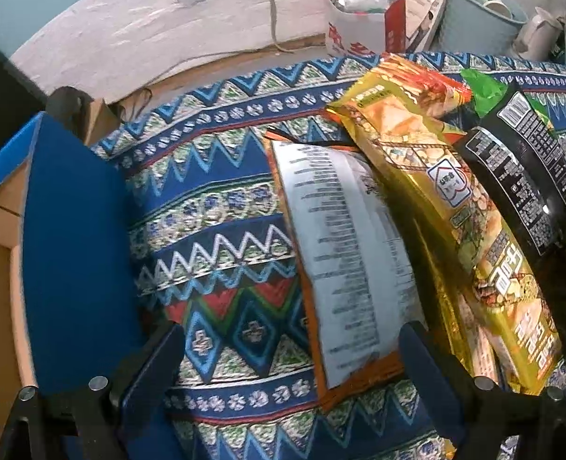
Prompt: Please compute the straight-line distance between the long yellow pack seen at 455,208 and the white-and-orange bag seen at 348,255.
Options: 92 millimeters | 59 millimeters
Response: 59 millimeters

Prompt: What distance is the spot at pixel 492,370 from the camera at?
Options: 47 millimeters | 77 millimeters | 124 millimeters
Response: 124 millimeters

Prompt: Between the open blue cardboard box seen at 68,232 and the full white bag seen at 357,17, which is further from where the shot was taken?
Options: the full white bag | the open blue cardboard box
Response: the full white bag

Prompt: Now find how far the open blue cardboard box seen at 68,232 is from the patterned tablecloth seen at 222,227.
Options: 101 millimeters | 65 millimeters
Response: 101 millimeters

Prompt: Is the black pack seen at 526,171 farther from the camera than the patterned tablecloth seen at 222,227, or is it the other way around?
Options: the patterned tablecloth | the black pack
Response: the patterned tablecloth

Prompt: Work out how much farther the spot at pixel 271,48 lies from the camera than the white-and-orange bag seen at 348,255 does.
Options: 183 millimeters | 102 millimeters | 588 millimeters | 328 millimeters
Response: 588 millimeters

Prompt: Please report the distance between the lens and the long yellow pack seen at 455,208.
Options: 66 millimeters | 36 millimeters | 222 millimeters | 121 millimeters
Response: 121 millimeters

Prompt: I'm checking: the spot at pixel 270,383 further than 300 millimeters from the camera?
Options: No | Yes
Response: No

